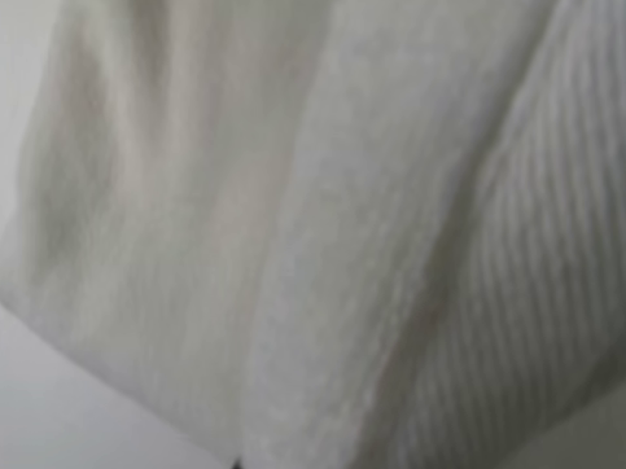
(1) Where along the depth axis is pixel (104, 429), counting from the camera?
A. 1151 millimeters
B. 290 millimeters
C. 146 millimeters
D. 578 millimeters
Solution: B
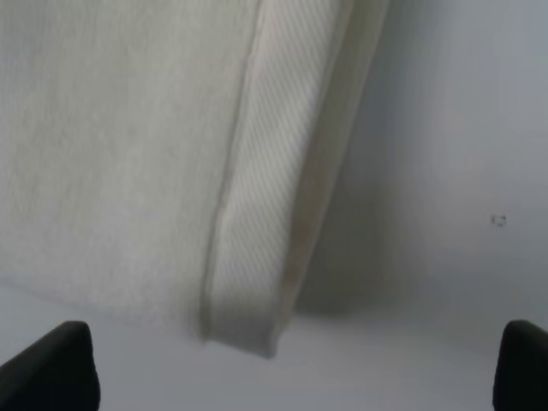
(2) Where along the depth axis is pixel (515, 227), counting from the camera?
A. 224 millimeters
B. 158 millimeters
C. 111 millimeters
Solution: B
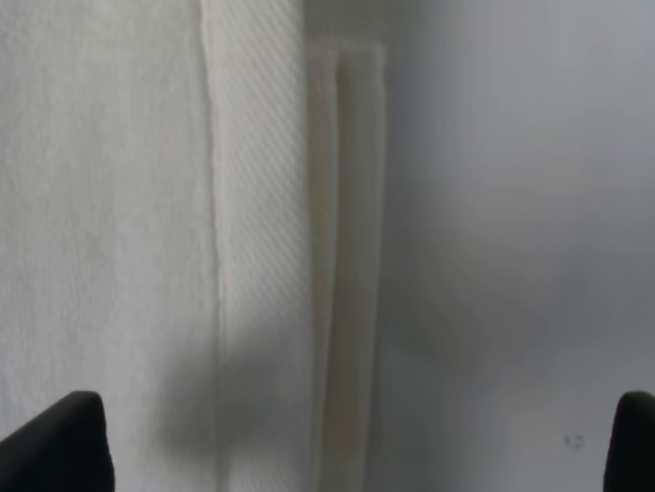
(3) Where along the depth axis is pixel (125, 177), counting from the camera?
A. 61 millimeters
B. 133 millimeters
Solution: B
